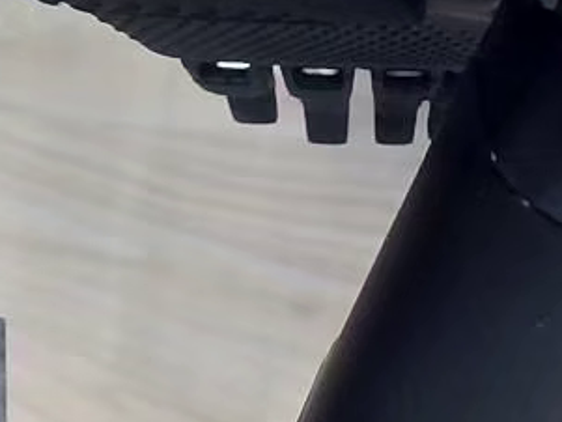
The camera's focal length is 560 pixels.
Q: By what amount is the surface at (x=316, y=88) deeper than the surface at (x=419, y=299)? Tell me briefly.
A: About 8 centimetres further away.
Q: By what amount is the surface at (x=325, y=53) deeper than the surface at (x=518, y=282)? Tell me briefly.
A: About 4 centimetres further away.
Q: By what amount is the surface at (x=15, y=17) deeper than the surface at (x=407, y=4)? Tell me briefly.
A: About 41 centimetres further away.
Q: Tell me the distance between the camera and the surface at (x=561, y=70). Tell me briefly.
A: Depth: 5 centimetres.
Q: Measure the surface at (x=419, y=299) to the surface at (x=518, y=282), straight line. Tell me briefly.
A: Just about 1 centimetre.
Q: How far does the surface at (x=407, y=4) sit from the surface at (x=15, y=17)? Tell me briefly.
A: About 47 centimetres apart.
